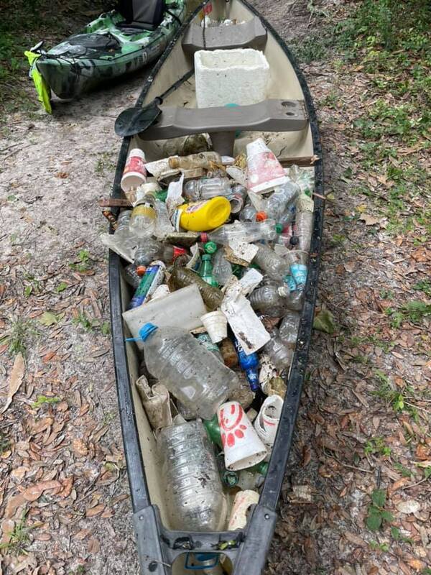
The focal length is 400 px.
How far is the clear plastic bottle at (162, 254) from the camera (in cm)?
260.9
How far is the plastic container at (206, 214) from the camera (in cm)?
261.1
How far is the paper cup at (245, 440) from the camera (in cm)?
189.8
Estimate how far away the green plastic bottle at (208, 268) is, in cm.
258.0
